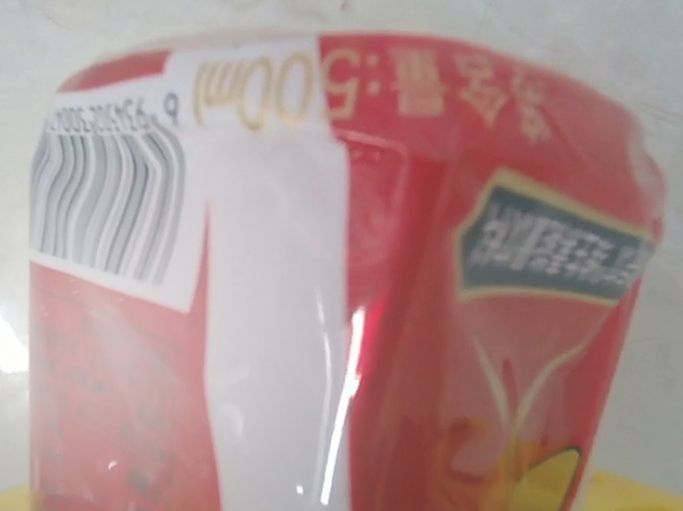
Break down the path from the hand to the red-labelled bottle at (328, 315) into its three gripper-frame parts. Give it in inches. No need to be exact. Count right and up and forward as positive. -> (0, 2, -1)
